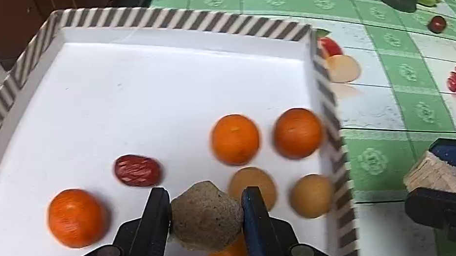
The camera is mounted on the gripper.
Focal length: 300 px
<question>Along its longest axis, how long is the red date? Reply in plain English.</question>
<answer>In real life, the red date is about 28 millimeters long.</answer>
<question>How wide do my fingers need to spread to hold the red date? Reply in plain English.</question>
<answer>Side to side, the width of the red date is about 18 millimeters.</answer>
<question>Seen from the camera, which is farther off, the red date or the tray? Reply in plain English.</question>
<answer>Of the red date and the tray, the one sitting further away is the tray.</answer>
